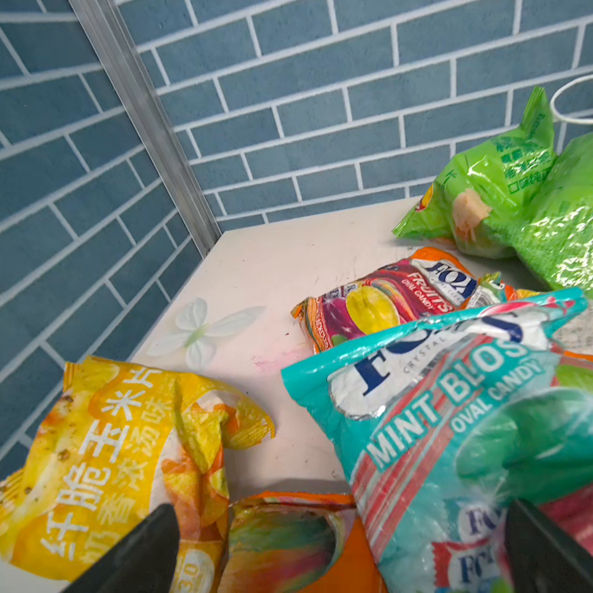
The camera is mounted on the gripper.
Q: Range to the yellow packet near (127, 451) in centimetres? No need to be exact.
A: 15 cm
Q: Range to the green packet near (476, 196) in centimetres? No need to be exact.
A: 25 cm
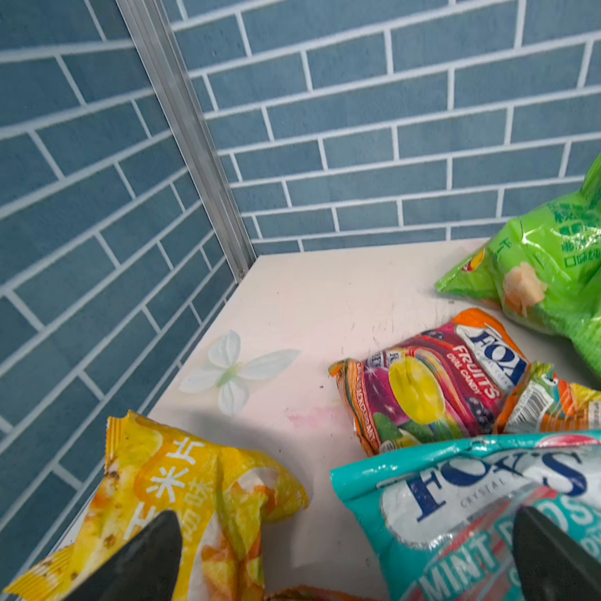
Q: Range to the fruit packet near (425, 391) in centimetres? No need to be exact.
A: 21 cm
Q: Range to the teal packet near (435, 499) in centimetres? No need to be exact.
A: 13 cm
